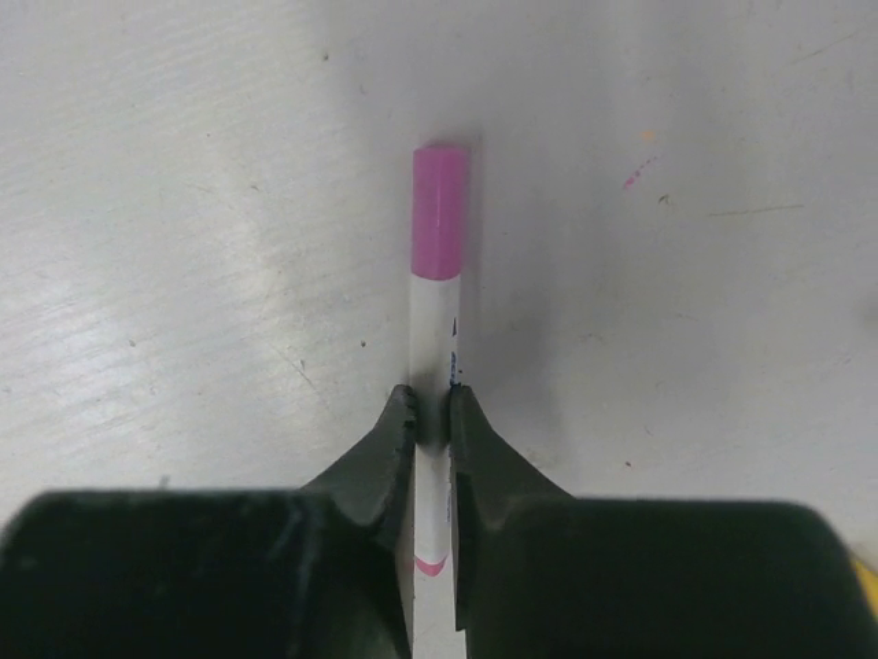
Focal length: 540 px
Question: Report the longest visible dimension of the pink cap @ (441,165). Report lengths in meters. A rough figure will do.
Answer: 0.03 m

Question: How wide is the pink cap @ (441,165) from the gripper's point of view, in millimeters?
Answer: 13 mm

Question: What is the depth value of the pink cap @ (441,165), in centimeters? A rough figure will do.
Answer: 13 cm

